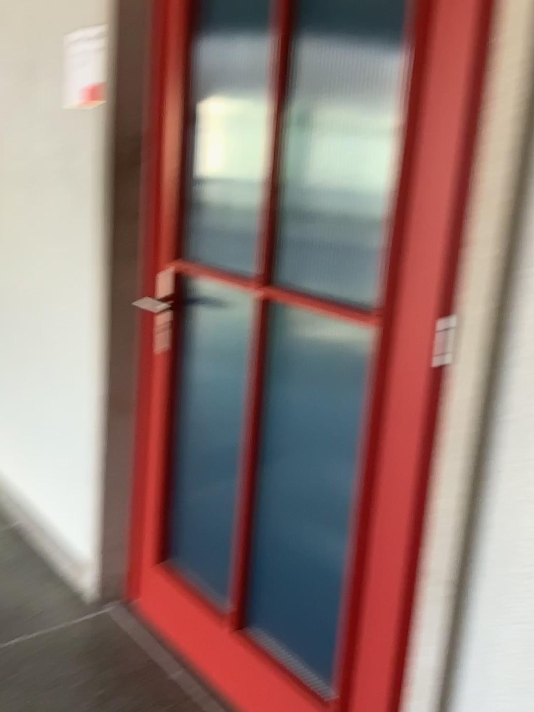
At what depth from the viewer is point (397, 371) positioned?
1472 mm

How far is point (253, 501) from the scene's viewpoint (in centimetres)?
192

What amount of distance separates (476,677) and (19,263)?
2.16 metres

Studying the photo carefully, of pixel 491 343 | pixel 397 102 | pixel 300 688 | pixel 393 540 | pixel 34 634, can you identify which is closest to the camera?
pixel 491 343

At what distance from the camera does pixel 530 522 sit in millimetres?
1214

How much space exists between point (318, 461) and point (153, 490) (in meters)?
0.72

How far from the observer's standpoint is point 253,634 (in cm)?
196

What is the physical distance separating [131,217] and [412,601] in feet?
4.16

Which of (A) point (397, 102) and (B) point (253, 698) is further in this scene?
(B) point (253, 698)

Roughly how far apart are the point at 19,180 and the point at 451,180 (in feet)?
6.20

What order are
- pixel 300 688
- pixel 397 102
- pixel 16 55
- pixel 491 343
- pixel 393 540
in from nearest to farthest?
pixel 491 343 → pixel 397 102 → pixel 393 540 → pixel 300 688 → pixel 16 55

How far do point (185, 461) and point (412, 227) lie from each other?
1.30m

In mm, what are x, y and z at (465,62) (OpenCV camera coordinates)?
(342, -505, 1300)

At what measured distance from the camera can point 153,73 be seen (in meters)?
2.08

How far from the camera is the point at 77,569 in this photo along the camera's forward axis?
2563mm

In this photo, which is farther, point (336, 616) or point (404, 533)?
point (336, 616)

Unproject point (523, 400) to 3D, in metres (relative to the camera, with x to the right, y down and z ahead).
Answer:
(0.41, 0.07, 1.20)

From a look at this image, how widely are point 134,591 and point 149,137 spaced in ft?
4.50

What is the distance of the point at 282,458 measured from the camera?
1842 mm

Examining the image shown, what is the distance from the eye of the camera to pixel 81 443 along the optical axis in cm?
255

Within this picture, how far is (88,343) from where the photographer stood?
243cm

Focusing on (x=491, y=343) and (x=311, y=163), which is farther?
(x=311, y=163)

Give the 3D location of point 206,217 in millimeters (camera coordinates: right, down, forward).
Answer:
(-177, -411, 2278)
